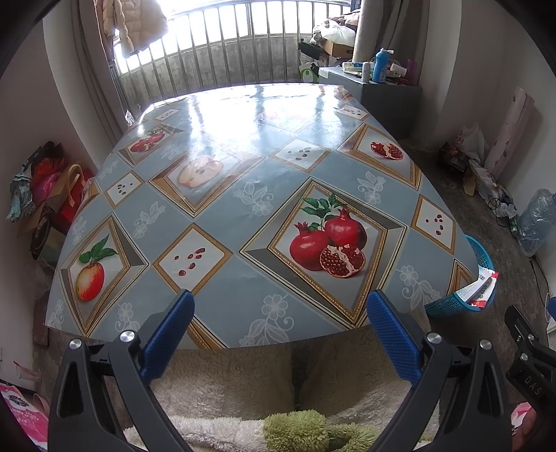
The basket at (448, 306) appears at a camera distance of 438 mm.
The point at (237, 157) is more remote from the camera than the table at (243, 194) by 45 mm.
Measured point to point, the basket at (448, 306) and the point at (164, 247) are 681 mm apart.
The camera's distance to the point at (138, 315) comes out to 166 mm.
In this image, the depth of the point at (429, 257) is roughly 188 mm.
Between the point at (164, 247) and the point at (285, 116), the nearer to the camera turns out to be the point at (164, 247).
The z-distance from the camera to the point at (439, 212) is 222 mm.
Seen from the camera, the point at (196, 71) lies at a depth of 1566 mm.
